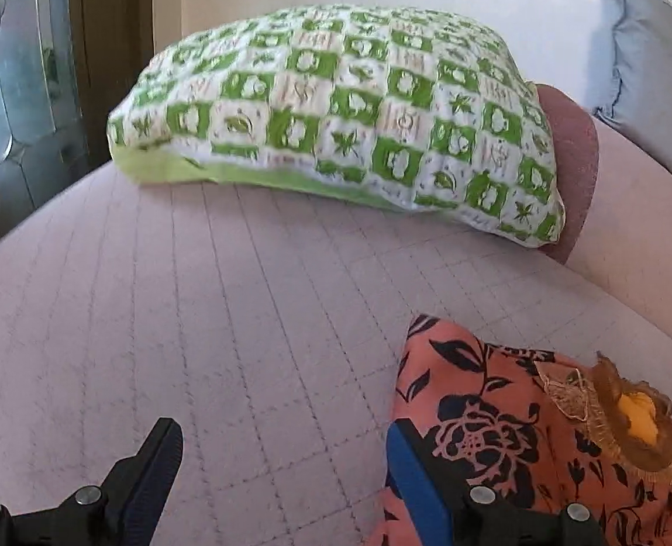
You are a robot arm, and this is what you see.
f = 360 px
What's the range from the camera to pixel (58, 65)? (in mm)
496
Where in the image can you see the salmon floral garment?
(519, 442)
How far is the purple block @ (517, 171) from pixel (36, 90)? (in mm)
not in this picture
